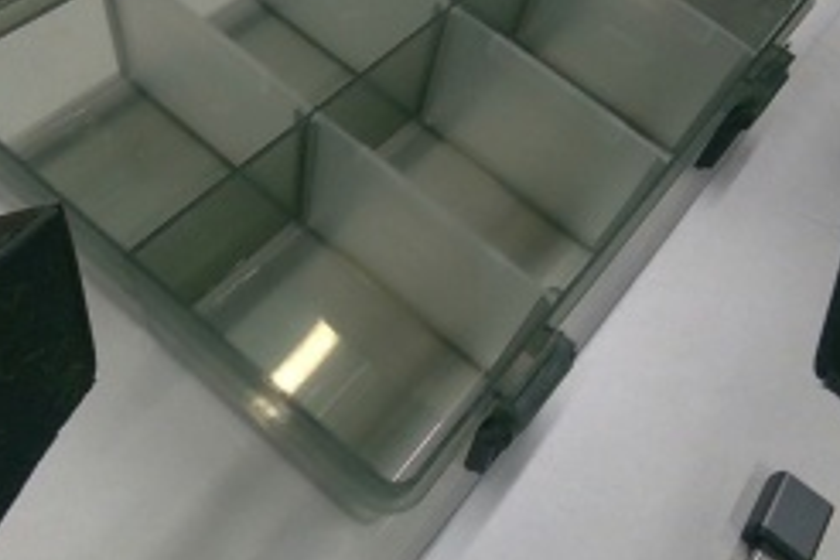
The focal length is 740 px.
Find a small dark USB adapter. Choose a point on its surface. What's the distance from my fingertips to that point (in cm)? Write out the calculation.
Where the fingertips would meet: at (439, 261), depth ≈ 10.8 cm
Small dark USB adapter: at (790, 517), depth ≈ 16.7 cm
Forward = object depth − fingertip depth = 16.7 − 10.8 = 5.9 cm
Right of the fingertips ≈ 8.2 cm
Down from the fingertips ≈ 5.5 cm
Distance = √(forward² + right² + down²) = √(5.9² + 8.2² + 5.5²) = 11.5 cm
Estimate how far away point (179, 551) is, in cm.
14.9
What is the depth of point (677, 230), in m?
0.21
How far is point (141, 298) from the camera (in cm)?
13.4
